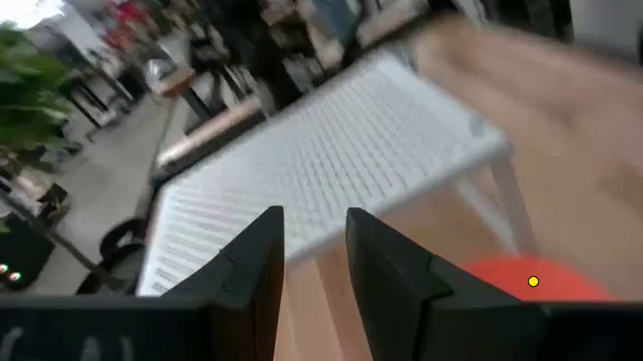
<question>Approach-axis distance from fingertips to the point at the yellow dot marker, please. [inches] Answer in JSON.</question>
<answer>{"value_in": 4.8}</answer>
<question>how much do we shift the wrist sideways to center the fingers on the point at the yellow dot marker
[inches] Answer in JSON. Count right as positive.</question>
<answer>{"right_in": 6.7}</answer>
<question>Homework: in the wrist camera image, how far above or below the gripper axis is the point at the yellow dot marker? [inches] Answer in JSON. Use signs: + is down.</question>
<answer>{"down_in": 4.6}</answer>
